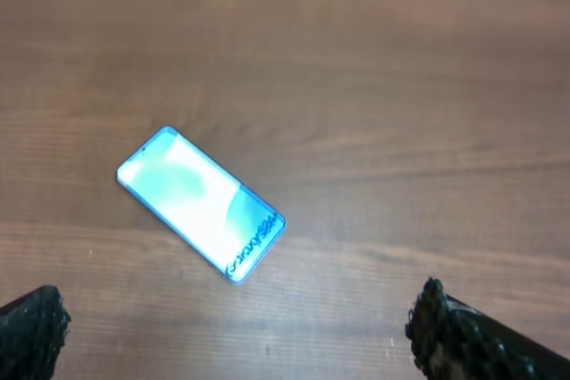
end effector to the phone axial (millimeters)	233
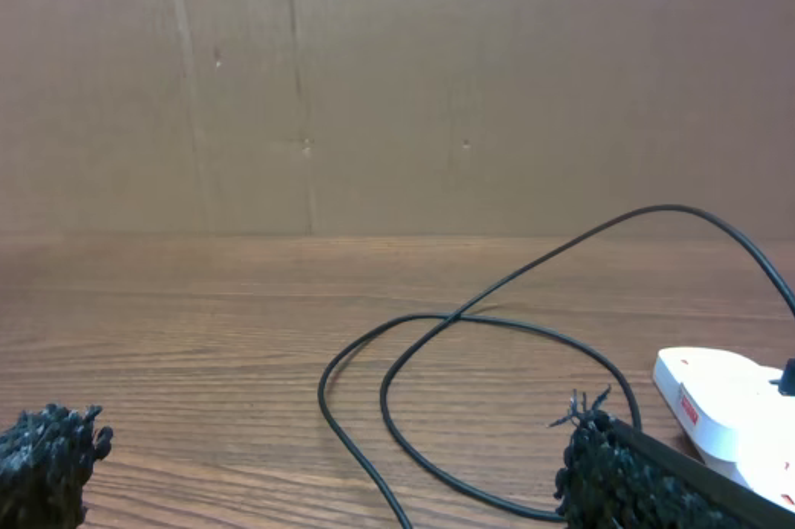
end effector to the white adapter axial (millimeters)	126
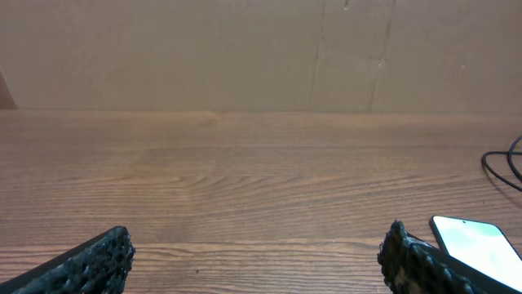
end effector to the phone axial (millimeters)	154
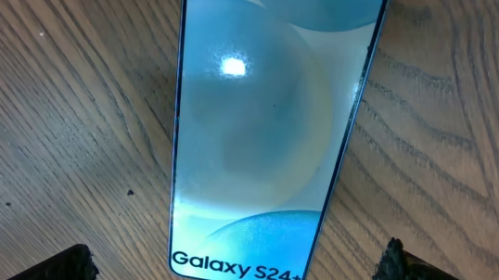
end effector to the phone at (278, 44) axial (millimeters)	55
